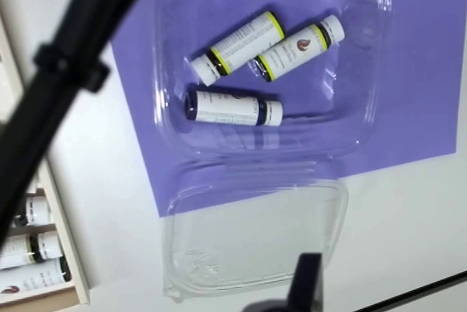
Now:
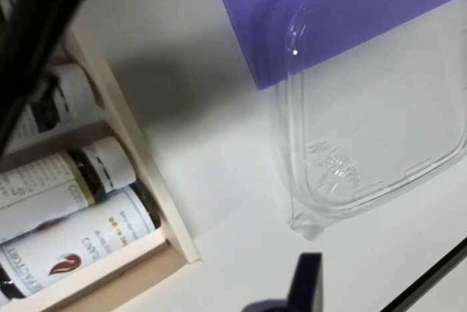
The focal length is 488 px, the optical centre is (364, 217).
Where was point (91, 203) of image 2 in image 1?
[33, 263]
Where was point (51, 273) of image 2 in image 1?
[2, 292]
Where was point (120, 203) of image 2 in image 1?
[49, 266]
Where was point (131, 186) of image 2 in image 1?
[59, 258]
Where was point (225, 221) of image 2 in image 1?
[119, 281]
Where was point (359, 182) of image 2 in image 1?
[223, 276]
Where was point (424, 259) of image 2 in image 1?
out of view
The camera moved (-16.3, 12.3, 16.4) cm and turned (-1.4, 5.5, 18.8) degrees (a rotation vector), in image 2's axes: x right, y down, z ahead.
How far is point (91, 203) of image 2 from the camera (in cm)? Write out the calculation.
In image 1: (33, 263)
Lens distortion: small
Without the rotation = (33, 263) rotated by (1.4, -5.5, -18.8) degrees = (-4, 373)
Shift in y = 373 - 203 = 170 px
Pixels from centre = 373 - 217 = 156 px
Depth = (focal length × move down - pixels from centre × move ahead) / shift = (488 × 12.3 - 156 × 16.4) / 170 = (6002.4 - 2558.4) / 170 = 3444 / 170 = 20.3 cm
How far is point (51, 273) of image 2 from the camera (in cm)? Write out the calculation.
In image 1: (2, 292)
Lens distortion: small
Without the rotation = (2, 292) rotated by (1.4, -5.5, -18.8) degrees = (-27, 414)
Shift in y = 414 - 273 = 141 px
Pixels from centre = 414 - 217 = 197 px
Depth = (focal length × move down - pixels from centre × move ahead) / shift = (488 × 12.3 - 197 × 16.4) / 141 = (6002.4 - 3230.8) / 141 = 2771.6 / 141 = 19.7 cm
